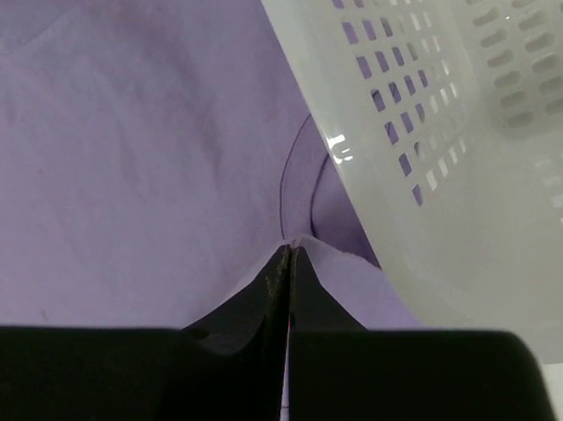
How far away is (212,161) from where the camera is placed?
0.838 ft

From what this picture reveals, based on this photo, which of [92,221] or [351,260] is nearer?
[351,260]

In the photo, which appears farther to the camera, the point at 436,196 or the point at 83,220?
the point at 83,220

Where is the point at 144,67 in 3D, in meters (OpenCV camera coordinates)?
(-0.080, -0.084, 0.252)

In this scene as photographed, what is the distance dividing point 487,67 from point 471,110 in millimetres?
20

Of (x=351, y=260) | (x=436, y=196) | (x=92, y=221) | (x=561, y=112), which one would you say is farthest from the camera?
(x=92, y=221)

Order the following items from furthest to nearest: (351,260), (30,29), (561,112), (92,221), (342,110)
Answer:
(92,221), (30,29), (351,260), (561,112), (342,110)

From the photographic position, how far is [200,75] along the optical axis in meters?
0.240

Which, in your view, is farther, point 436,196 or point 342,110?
point 436,196

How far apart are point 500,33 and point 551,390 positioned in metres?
0.190

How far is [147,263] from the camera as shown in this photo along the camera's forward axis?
0.990ft

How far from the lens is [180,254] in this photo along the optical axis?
288 mm

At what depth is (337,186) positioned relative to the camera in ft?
0.758

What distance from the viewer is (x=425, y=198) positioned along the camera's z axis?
13.7cm

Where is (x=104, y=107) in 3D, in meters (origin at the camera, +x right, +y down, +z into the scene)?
(-0.110, -0.064, 0.272)

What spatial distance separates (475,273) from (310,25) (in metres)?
0.091

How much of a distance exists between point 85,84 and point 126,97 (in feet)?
0.102

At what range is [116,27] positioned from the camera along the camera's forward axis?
0.249 meters

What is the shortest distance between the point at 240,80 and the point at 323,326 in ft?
0.587

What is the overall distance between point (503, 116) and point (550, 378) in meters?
0.146

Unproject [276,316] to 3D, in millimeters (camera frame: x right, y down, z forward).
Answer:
(-1, 22, 91)

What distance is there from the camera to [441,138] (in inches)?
6.43

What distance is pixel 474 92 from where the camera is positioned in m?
0.189
